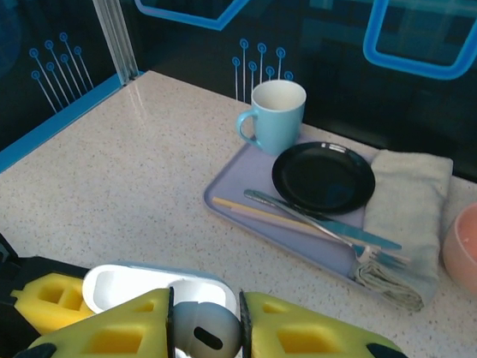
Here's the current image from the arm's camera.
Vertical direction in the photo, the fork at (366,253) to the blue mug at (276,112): up.
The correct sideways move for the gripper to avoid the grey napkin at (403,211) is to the left.
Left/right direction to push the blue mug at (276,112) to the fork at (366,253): right.
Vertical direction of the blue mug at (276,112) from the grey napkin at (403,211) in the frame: up
